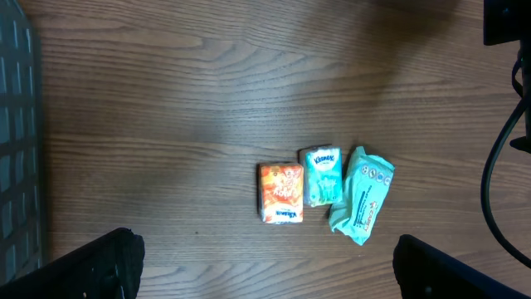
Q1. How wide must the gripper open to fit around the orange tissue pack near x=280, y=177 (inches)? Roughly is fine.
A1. 2 in or so.

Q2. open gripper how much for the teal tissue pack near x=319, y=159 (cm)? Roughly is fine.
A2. Roughly 5 cm.

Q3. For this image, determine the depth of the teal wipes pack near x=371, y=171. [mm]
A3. About 368 mm.

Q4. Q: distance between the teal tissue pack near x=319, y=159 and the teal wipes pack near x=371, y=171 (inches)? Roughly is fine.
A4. Roughly 3 in in a straight line.

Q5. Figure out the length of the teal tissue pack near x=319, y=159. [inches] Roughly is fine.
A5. Probably 3 in.

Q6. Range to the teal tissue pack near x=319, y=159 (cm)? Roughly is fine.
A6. I'd estimate 34 cm.

